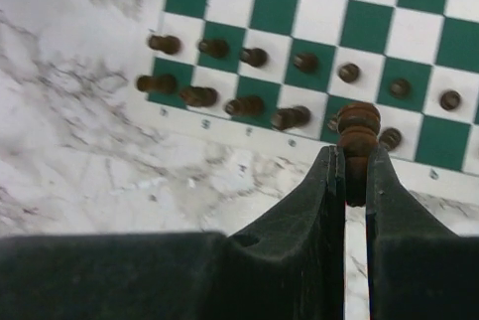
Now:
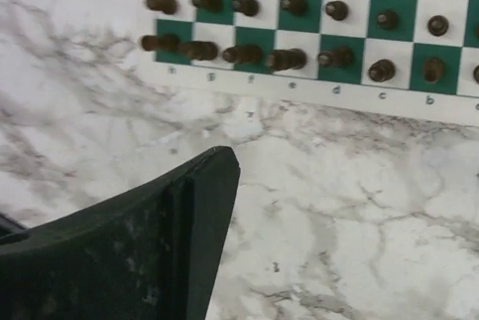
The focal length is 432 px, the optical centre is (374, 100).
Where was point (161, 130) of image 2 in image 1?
[142, 174]
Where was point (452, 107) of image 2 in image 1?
[456, 184]
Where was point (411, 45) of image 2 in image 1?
[420, 116]
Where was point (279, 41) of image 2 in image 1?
[284, 96]
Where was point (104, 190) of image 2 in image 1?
[66, 232]
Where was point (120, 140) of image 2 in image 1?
[94, 180]
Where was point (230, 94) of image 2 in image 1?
[224, 145]
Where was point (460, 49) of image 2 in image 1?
[470, 126]
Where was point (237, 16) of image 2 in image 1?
[242, 65]
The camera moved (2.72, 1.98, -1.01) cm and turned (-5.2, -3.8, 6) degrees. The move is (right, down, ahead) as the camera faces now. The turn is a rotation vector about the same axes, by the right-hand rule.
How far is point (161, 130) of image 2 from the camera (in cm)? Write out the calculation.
Same point in image 1: (142, 174)
Lens distortion: small
With the camera's turn undone = (142, 174) rotated by (5.2, 3.8, -6) degrees = (187, 154)
Shift in x = 187 − 161 = 26 px
Pixels from centre = 187 − 374 = -187 px
Depth = (focal length × move right − pixels from centre × move ahead) / shift = (432 × 2.72 − (-187) × (-1.01)) / 26 = (1175.04 − 188.87) / 26 = 986.17 / 26 = 37.9 cm
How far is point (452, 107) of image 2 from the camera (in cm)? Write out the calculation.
Same point in image 1: (456, 184)
Lens distortion: small
With the camera's turn undone = (456, 184) rotated by (5.2, 3.8, -6) degrees = (491, 134)
Shift in x = 491 − 452 = 39 px
Pixels from centre = 491 − 374 = 117 px
Depth = (focal length × move right − pixels from centre × move ahead) / shift = (432 × 2.72 − 117 × (-1.01)) / 39 = (1175.04 − (-118.17)) / 39 = 1293.21 / 39 = 33.2 cm
